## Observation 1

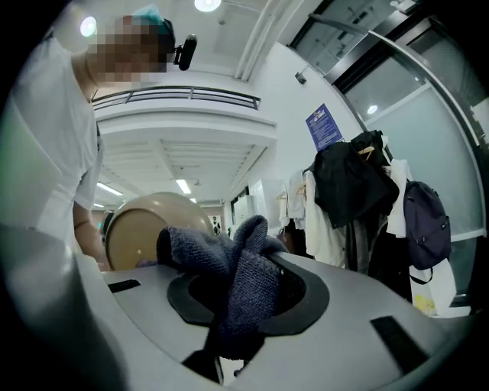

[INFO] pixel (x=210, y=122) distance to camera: 1.40 m
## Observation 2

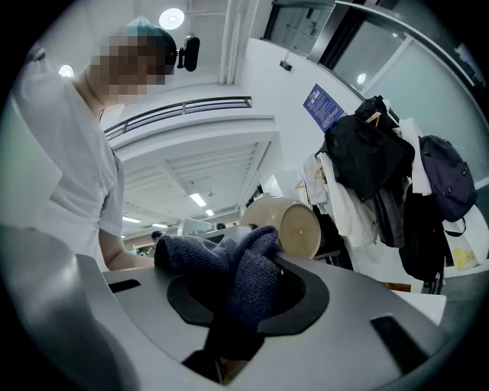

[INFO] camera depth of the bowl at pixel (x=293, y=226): 0.12 m
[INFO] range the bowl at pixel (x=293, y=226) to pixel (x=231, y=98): 2.89 m
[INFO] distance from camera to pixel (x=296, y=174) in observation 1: 1.04 m
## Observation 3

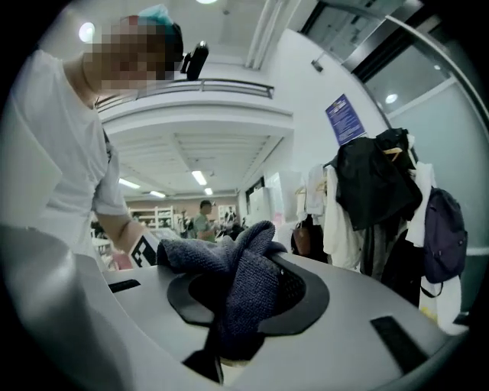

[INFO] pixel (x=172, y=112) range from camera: 1.19 m
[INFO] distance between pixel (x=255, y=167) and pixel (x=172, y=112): 2.38 m
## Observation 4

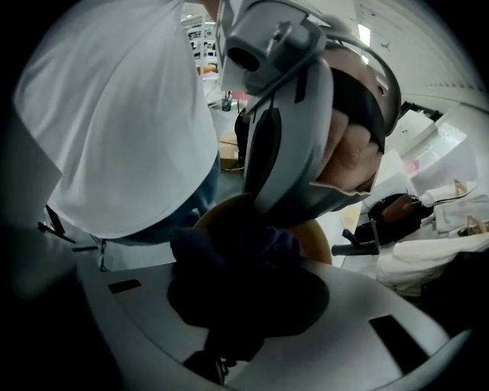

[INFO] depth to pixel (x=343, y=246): 0.32 m
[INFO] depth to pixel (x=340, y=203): 0.07 m
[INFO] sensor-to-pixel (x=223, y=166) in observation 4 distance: 1.23 m
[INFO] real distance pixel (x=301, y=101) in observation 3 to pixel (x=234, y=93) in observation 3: 0.97 m
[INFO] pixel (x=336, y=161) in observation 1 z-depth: 0.56 m
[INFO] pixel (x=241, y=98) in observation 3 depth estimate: 1.37 m
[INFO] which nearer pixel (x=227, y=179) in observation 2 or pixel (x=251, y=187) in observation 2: pixel (x=227, y=179) in observation 2
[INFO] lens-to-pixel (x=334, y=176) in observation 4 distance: 0.07 m
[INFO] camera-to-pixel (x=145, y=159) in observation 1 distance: 1.98 m
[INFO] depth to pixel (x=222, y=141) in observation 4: 1.27 m
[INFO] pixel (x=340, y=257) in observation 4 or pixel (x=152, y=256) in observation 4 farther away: pixel (x=152, y=256) in observation 4
